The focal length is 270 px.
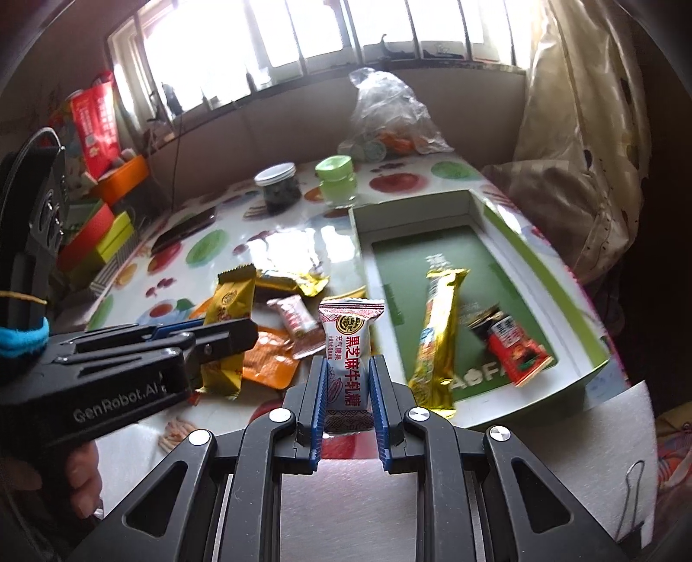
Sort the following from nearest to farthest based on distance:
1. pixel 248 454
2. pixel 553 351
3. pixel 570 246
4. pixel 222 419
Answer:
pixel 248 454
pixel 553 351
pixel 222 419
pixel 570 246

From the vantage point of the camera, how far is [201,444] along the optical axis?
6.0 cm

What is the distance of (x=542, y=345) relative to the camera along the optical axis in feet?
0.517

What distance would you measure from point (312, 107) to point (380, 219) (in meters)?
0.448

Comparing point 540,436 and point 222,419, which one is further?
point 222,419

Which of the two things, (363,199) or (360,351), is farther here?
(363,199)

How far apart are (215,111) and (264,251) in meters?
0.522

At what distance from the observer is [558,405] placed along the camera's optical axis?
0.125m

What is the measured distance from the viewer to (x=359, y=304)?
0.140 m

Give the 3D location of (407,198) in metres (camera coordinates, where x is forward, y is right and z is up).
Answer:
(0.277, 0.069, 0.107)

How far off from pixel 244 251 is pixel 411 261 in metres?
0.223

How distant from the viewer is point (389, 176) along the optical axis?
0.428m

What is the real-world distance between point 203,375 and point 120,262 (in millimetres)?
595

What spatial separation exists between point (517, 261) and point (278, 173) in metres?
0.356

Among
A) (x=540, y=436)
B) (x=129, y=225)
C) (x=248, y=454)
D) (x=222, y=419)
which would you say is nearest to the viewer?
(x=248, y=454)

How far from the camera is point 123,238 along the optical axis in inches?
19.29

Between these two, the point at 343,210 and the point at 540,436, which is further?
the point at 343,210

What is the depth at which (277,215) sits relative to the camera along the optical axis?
0.401m

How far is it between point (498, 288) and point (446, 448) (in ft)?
0.609

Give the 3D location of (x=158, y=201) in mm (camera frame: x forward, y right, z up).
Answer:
(636, -574, 285)

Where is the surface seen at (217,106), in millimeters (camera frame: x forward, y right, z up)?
(515, -338, 499)

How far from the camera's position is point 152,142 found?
1.802 ft

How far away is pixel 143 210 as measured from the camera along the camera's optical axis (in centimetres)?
59.9
